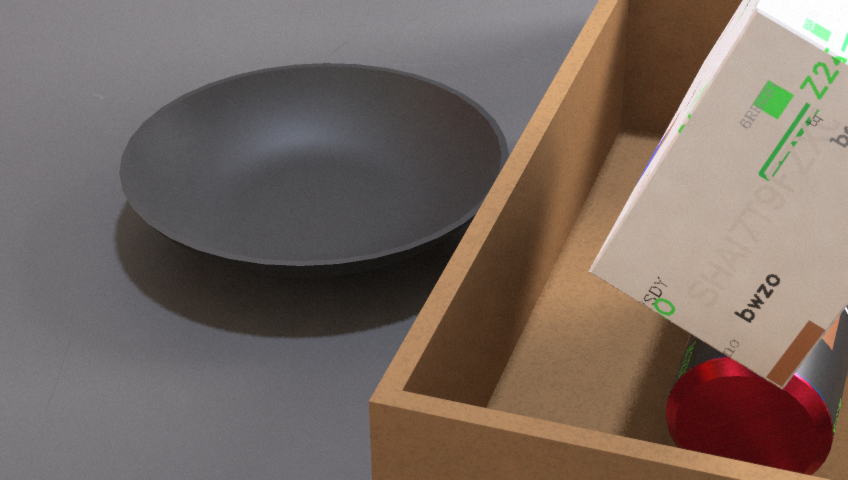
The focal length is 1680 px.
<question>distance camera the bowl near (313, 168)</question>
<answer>71.7 cm</answer>
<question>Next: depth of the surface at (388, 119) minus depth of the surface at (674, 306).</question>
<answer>24.2 cm</answer>
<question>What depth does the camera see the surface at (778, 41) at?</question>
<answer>44.2 cm</answer>
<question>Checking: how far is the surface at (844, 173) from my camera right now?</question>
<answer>45.3 cm</answer>
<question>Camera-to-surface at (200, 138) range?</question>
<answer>71.6 cm</answer>
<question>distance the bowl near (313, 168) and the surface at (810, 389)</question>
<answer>26.9 cm</answer>
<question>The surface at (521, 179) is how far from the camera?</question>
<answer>57.8 cm</answer>
